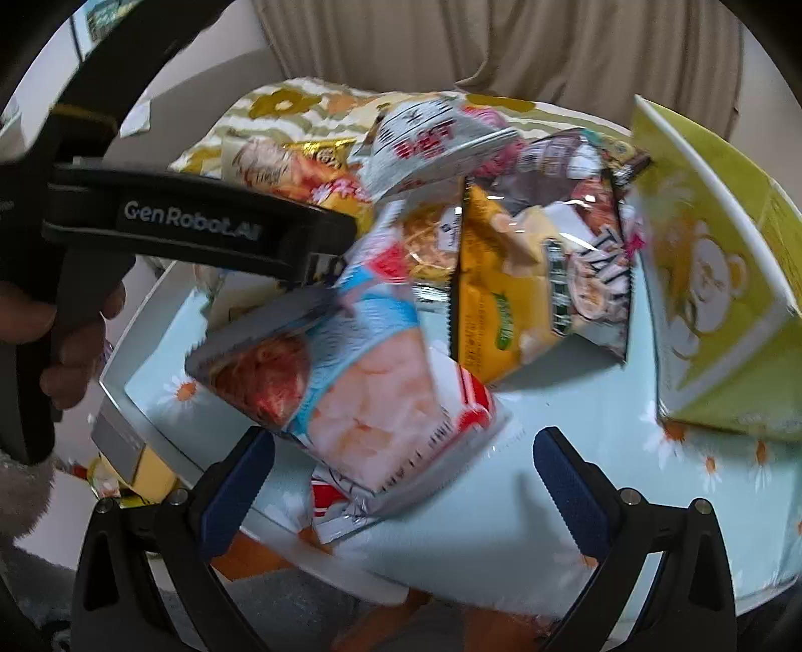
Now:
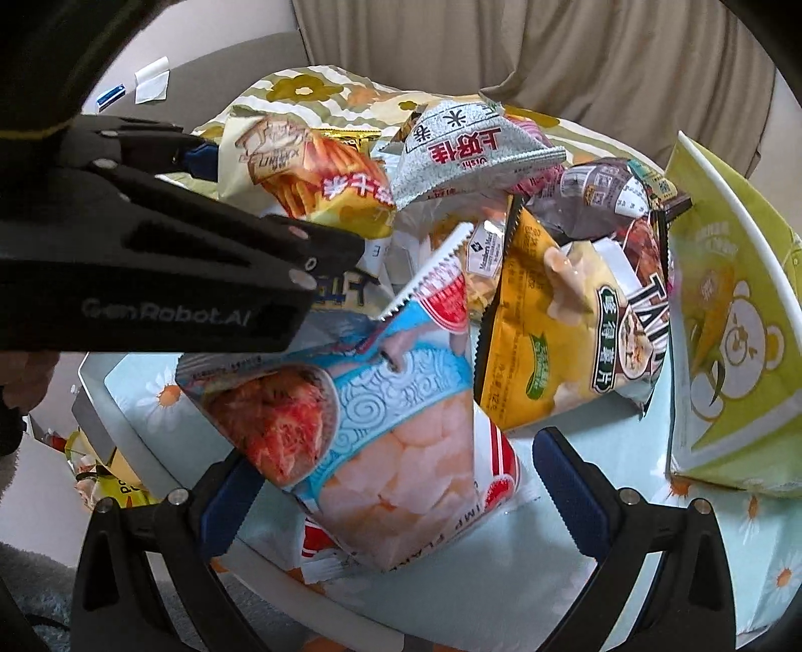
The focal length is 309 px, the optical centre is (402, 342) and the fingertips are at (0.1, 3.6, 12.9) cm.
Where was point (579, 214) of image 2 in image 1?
[539, 186]
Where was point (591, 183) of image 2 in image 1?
[545, 156]
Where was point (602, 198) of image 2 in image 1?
[556, 167]
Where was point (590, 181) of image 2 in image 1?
[545, 154]
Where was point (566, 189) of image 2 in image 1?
[524, 165]
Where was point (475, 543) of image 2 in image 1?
[472, 495]
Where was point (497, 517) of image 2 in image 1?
[485, 462]
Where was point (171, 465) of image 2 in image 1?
[191, 451]
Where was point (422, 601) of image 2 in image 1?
[422, 549]
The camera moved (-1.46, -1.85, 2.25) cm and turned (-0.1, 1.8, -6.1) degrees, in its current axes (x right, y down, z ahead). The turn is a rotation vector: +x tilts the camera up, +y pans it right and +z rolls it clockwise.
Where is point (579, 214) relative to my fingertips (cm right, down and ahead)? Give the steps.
Same point in image 1: (539, 186)
Lens distortion: too large to triangulate
Depth by eye: about 16.1 cm
Right of the camera: about 11.3 cm
Down from the camera: about -8.2 cm
Offset = (right, down, depth) - fingertips = (11.3, -8.2, 16.1) - (0.1, 3.6, 12.9) = (11.2, -11.8, 3.2) cm
Is that point where the fingertips would close? no
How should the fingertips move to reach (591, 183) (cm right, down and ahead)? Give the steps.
Same point in image 1: (545, 156)
Lens distortion: too large to triangulate
Depth by eye: about 15.2 cm
Right of the camera: about 12.2 cm
Down from the camera: about -10.3 cm
Offset = (right, down, depth) - fingertips = (12.2, -10.3, 15.2) - (0.1, 3.6, 12.9) = (12.1, -13.9, 2.3) cm
Is that point where the fingertips would close? no
